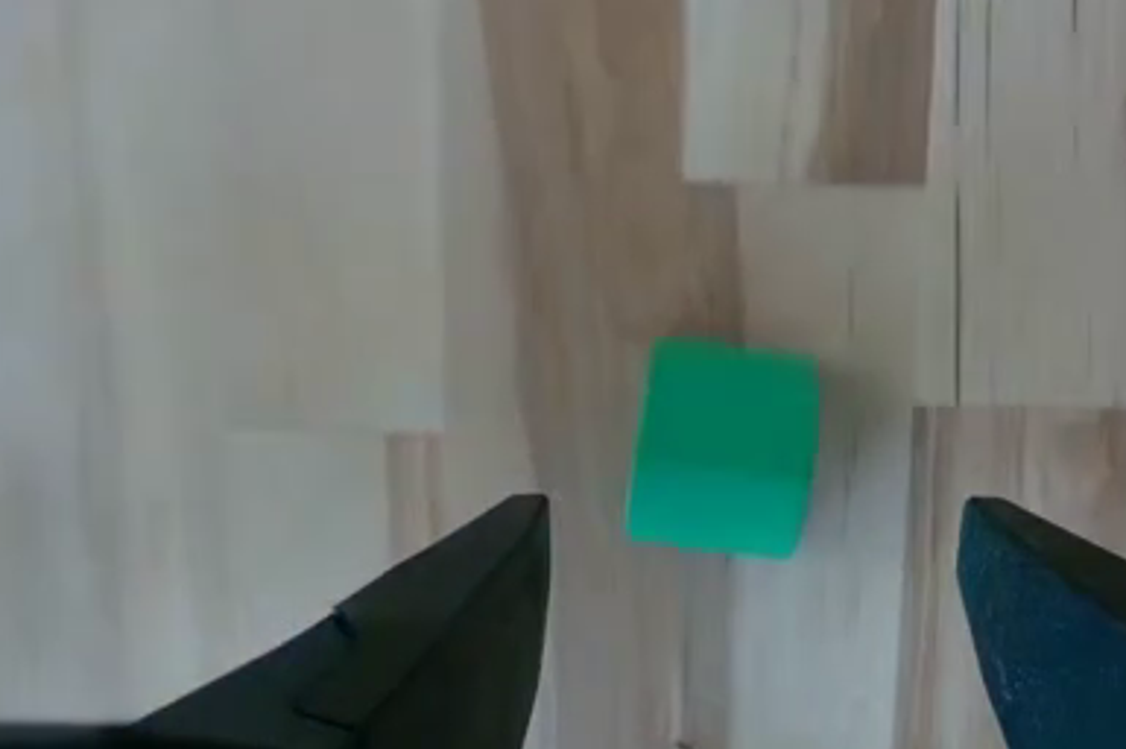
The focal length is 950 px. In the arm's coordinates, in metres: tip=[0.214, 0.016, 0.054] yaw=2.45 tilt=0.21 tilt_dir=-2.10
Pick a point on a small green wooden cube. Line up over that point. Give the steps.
Small green wooden cube: at (723, 443)
Where the gripper would land: (756, 447)
Gap right in the image ~ -0.006 m
Gap up in the image ~ 0.001 m
Image right, in the arm's axes = (cos(yaw), sin(yaw)) = (cos(2.45), sin(2.45)) = (-0.770, 0.638)
Image up, in the arm's axes = (-sin(yaw), cos(yaw)) = (-0.638, -0.770)
Move = gap right * image right + gap up * image up = -0.006 * (-0.770, 0.638) + 0.001 * (-0.638, -0.770) = (0.004, -0.005) m
New position = tip + move = (0.214, 0.016) + (0.004, -0.005) = (0.218, 0.011) m
Distance to move = sqrt(0.004**2 + (-0.005)**2) = 0.006 m
Lined up before the move (within 0.02 m)? 0.006 < 0.02, so yes
